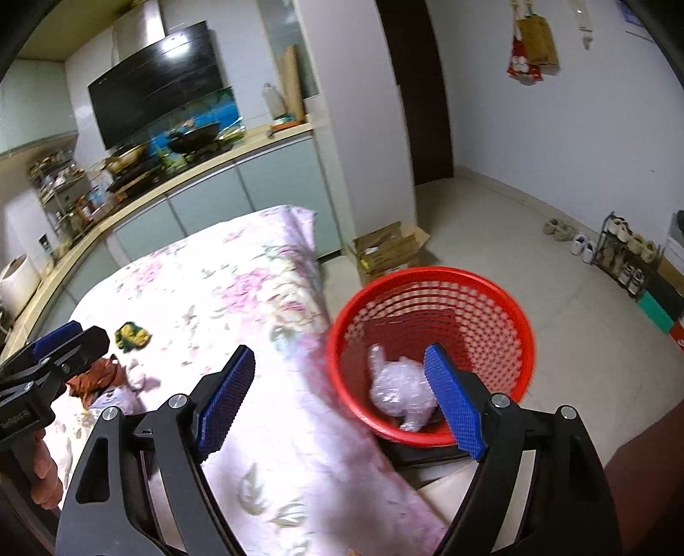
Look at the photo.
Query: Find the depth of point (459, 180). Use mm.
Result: 2041 mm
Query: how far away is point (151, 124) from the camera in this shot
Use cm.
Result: 110.1 cm
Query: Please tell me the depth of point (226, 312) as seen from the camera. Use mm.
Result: 298 mm
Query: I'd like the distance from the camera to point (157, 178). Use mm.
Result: 1020 mm
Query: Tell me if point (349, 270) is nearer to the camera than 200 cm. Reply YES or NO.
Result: YES
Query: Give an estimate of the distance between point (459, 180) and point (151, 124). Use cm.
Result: 242.2 cm
